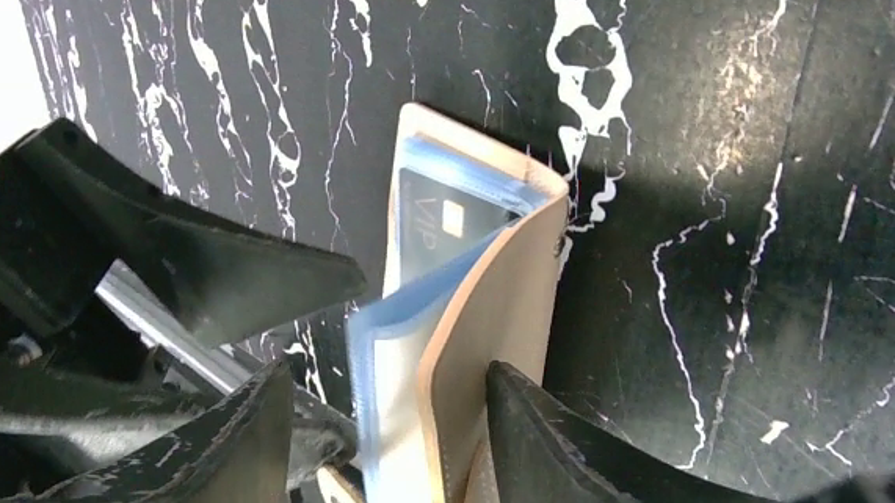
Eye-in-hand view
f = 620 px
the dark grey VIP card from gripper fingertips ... 82 mm.
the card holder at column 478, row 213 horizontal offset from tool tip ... Right: 28 mm.
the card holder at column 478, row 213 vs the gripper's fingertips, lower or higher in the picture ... Higher.
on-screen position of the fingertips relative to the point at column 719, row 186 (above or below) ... Below.
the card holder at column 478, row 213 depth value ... 201 mm.
